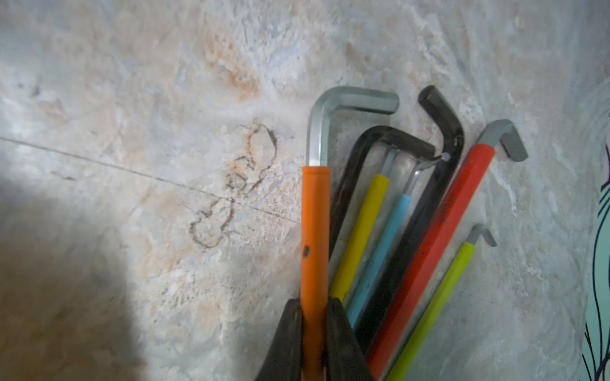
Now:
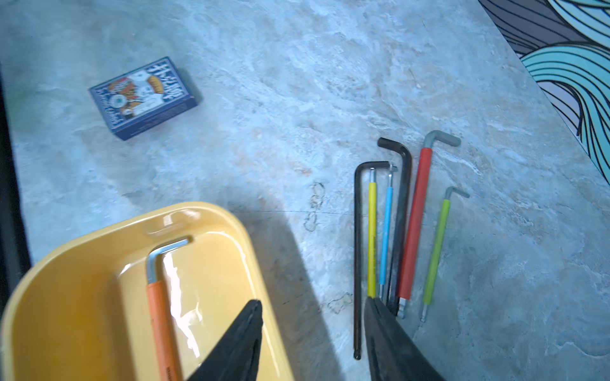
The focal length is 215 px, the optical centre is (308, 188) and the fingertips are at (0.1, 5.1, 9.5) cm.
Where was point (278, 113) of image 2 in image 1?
out of view
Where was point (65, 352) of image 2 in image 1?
out of view
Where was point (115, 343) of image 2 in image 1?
out of view
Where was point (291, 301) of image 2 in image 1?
out of view
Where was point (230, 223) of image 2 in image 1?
out of view
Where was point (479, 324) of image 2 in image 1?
out of view
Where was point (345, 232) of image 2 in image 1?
[290, 264]
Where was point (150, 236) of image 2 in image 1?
out of view
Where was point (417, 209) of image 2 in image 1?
[435, 250]
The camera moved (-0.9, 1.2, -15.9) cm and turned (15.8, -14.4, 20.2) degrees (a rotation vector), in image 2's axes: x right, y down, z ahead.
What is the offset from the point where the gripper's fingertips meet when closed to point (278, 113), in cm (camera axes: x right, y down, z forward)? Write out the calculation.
Match in image 1: out of view, so can't triangulate
Estimated depth ≈ 27.5 cm
Right of the camera ≈ -3.8 cm
Down from the camera ≈ -9.0 cm
Offset = (right, down, depth) − fingertips = (-3.8, -9.0, 27.5) − (0.1, 5.1, 9.5) = (-3.9, -14.1, 18.0) cm
Between the fingers? no
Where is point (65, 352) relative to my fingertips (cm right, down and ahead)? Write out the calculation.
Match in image 1: out of view, so can't triangulate
Estimated depth ≈ 16.1 cm
Right of the camera ≈ -18.3 cm
Down from the camera ≈ 11.5 cm
Offset = (right, down, depth) − fingertips = (-18.3, 11.5, 16.1) − (0.1, 5.1, 9.5) = (-18.4, 6.4, 6.6) cm
Between the fingers? no
